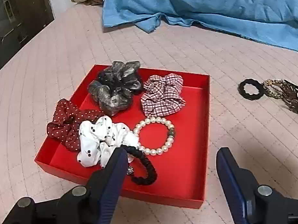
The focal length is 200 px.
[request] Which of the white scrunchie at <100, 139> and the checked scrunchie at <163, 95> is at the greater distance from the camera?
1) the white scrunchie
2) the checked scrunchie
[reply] 2
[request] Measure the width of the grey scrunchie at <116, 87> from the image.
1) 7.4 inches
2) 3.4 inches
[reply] 2
